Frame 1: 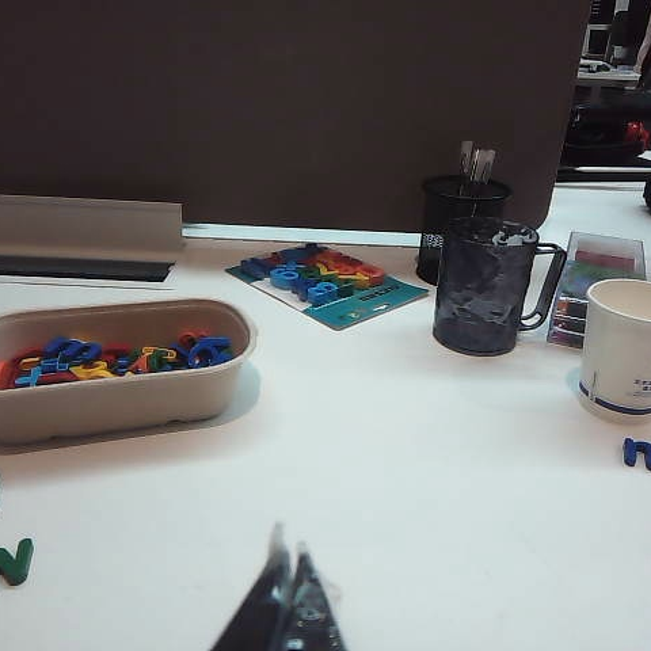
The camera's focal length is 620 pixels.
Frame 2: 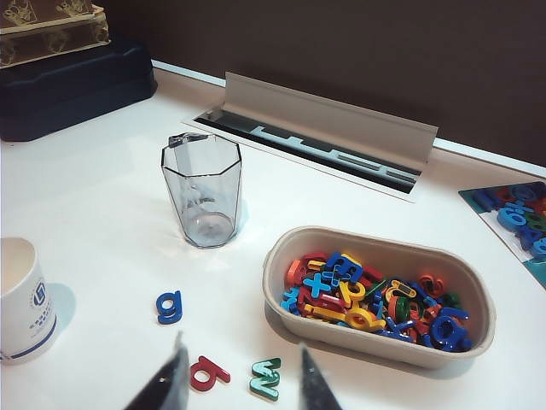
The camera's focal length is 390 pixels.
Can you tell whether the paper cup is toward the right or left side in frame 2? Left
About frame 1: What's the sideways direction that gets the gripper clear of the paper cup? Left
